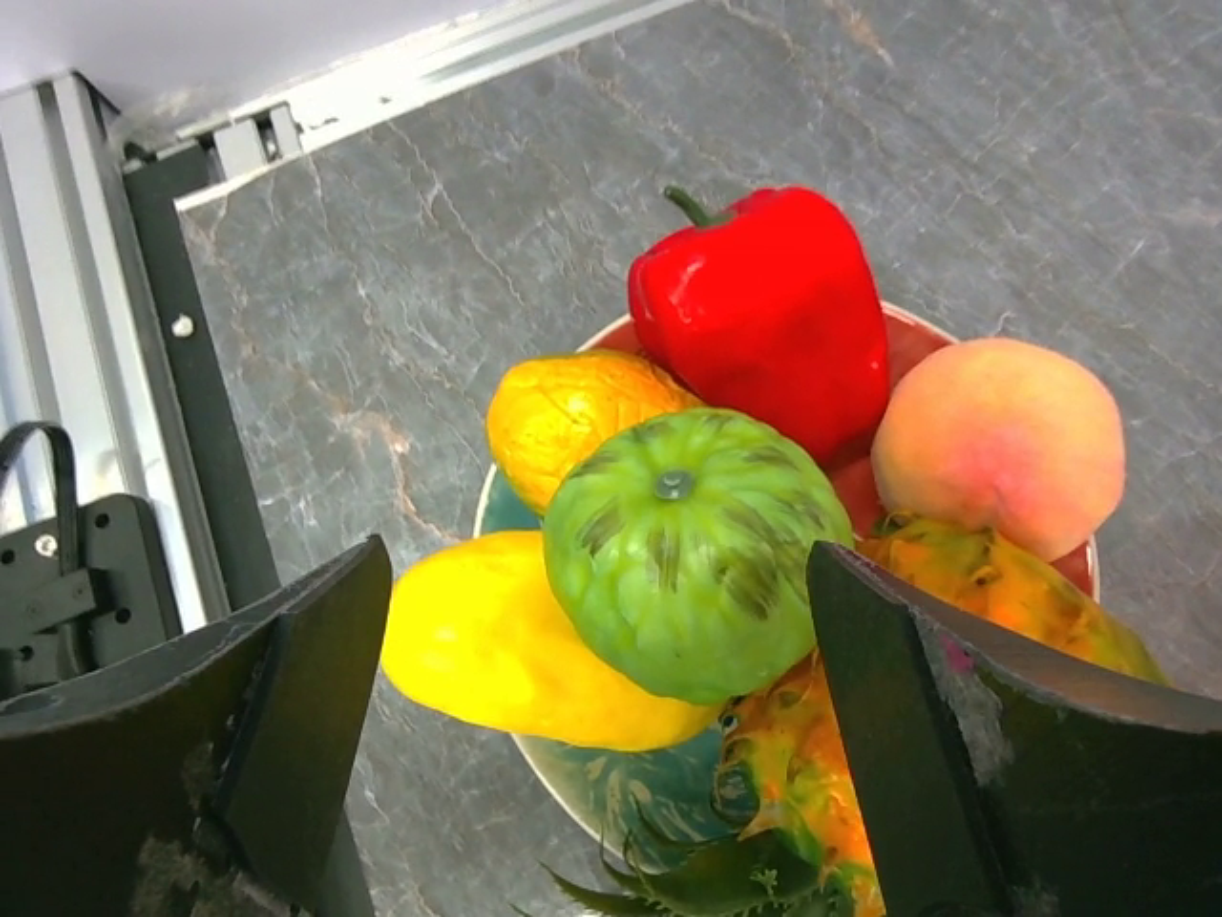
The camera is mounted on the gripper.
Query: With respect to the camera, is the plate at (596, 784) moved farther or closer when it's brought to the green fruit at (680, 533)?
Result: closer
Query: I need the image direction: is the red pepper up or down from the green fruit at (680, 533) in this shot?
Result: up
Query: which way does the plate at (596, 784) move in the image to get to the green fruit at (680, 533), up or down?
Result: up
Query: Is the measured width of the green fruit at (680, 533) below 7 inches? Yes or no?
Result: yes
